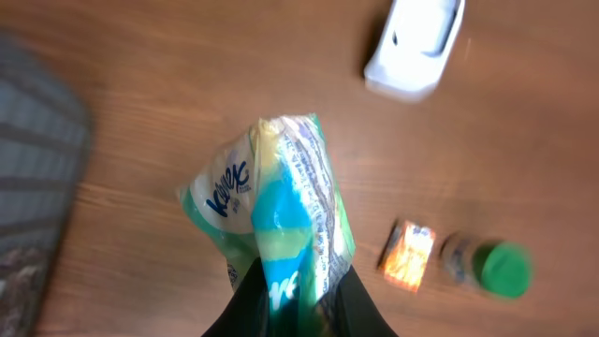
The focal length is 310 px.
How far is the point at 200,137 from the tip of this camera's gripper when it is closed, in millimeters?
329

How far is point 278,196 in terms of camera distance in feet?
0.263

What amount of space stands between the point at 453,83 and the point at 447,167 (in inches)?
5.13

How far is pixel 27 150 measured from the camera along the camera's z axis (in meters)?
0.237

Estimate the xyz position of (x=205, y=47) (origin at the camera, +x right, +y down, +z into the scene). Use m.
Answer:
(-0.126, -0.162, 0.402)

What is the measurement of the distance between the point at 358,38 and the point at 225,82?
8.05 inches

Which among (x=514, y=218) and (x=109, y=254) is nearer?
(x=109, y=254)

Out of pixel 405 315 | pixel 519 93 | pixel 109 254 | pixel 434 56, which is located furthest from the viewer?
pixel 519 93

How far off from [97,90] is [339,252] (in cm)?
40.6

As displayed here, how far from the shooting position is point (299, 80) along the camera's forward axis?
16.58 inches

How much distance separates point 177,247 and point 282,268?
33.7cm

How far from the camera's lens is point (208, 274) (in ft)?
1.231

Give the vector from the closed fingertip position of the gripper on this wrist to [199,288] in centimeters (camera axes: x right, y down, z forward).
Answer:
(-12.3, 11.3, 27.7)

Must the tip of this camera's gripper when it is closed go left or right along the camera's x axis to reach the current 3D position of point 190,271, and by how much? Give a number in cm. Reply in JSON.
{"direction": "left", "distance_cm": 13.4}

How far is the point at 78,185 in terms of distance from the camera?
0.352 m

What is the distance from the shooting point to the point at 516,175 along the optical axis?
470mm

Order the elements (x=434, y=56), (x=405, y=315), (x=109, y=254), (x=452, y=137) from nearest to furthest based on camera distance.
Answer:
(x=109, y=254) → (x=434, y=56) → (x=405, y=315) → (x=452, y=137)

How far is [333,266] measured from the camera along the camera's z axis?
0.082 meters

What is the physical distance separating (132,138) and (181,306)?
0.215 metres

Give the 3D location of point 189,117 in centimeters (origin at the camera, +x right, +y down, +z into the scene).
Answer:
(-14.2, -6.7, 38.9)

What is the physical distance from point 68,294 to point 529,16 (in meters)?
0.778

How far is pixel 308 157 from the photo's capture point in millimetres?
90

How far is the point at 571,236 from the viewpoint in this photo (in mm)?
478

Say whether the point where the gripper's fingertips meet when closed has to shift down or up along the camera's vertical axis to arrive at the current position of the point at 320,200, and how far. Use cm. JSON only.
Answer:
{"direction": "up", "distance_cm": 2.5}

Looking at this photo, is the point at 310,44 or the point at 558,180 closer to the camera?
the point at 310,44

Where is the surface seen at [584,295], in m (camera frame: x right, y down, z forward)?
(0.444, 0.197, 0.472)
